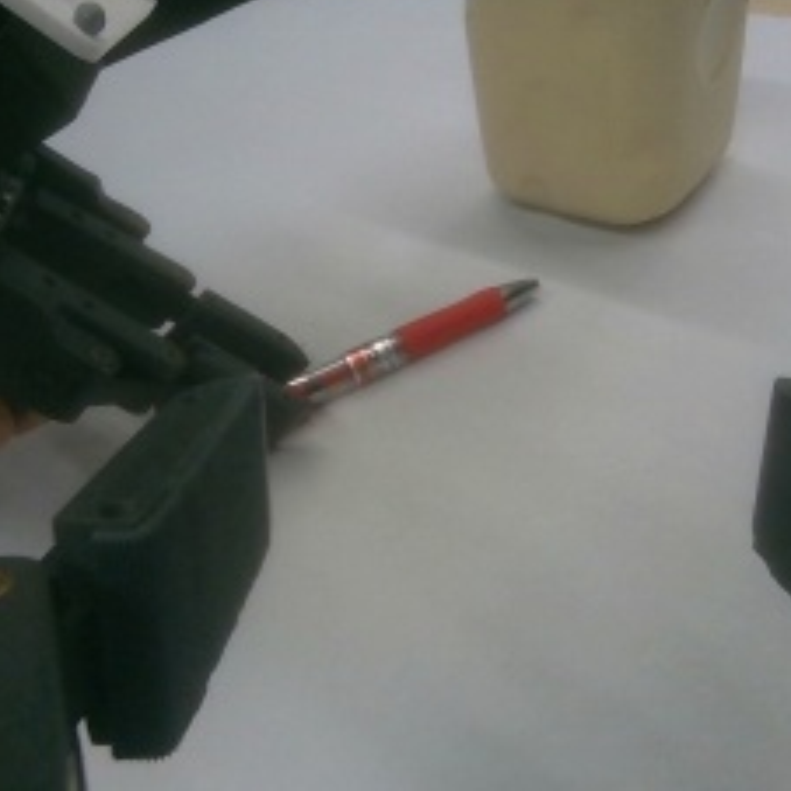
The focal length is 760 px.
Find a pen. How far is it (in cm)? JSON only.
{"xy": [484, 309], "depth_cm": 26.1}
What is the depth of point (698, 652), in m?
0.170
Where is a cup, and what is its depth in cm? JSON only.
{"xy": [600, 29], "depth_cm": 24.0}
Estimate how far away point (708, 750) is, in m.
0.155
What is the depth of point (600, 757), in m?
0.157
